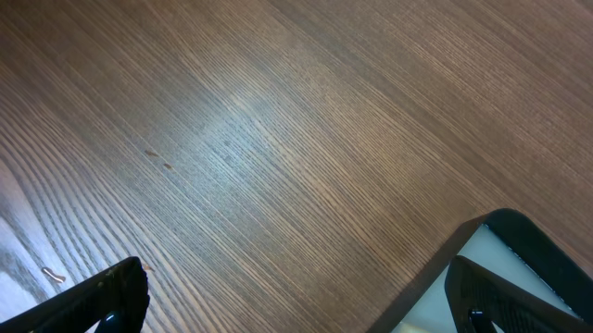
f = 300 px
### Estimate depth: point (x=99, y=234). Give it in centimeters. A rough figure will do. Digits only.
25

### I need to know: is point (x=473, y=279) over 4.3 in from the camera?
No

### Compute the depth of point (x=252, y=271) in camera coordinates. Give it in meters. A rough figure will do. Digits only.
0.25

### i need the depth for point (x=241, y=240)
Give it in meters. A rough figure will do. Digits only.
0.25

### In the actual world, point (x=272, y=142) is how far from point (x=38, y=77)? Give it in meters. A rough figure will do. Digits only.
0.22

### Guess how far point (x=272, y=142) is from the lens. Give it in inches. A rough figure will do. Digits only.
11

